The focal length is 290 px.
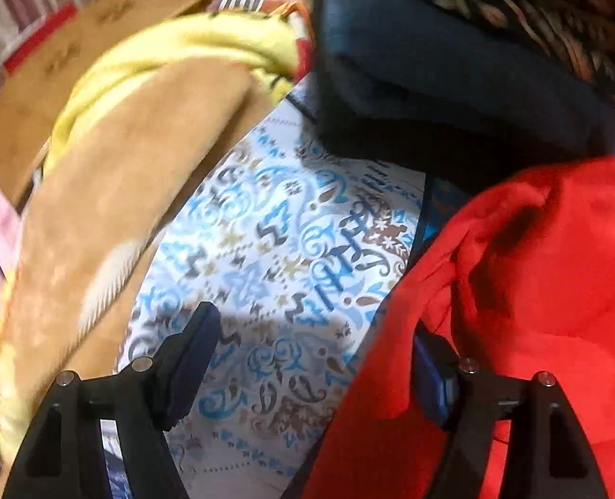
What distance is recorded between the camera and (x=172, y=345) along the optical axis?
79mm

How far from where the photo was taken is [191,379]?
76 mm

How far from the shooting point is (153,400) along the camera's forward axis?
0.059m

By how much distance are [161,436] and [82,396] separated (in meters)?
0.029

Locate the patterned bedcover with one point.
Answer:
(266, 258)

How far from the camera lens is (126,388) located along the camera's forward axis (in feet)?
0.191

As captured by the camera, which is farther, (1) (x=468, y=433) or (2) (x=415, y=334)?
(2) (x=415, y=334)

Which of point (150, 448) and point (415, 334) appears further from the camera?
point (415, 334)

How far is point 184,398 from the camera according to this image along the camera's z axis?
6.8 centimetres

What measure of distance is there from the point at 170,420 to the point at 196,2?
473 millimetres

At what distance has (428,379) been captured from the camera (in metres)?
0.076

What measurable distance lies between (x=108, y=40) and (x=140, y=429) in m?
0.444

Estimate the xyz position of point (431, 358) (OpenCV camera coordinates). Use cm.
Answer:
(3.8, 3.4, 7.9)

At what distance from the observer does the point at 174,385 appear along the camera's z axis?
65mm

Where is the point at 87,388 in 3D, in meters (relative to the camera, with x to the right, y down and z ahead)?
(-0.060, 0.040, 0.056)

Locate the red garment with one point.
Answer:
[553,306]

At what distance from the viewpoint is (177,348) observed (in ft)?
0.254

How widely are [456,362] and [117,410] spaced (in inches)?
3.65

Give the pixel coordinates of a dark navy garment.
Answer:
(436, 85)
